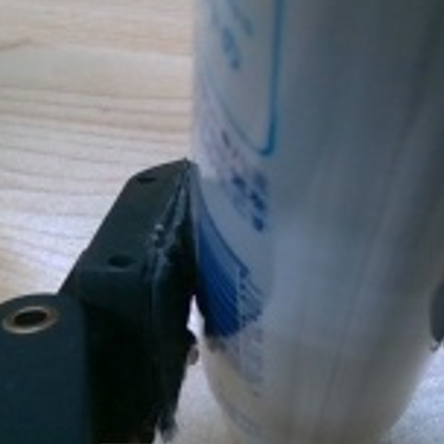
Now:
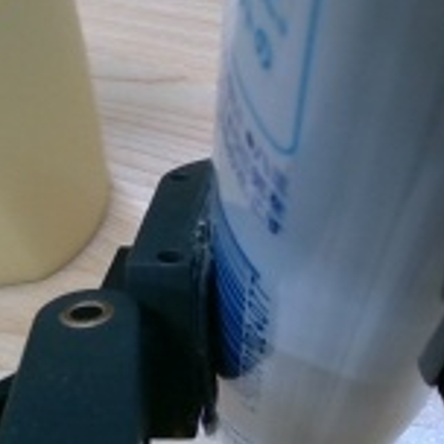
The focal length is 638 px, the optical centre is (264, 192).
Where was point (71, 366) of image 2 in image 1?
on the gripper
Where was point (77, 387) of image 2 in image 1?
on the gripper
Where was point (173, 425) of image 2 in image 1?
on the gripper
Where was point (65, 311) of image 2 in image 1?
on the gripper
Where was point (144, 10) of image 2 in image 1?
out of view
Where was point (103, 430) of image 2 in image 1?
on the gripper
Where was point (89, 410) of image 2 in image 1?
on the gripper
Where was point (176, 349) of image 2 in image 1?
on the gripper
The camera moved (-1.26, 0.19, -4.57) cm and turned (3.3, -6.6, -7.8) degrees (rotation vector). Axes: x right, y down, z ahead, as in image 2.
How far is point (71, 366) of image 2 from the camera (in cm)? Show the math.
In image 1: it moves with the camera, so can't triangulate
Depth ≈ 6.3 cm
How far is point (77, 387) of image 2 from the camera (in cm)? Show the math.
In image 1: it moves with the camera, so can't triangulate
Depth ≈ 6.0 cm
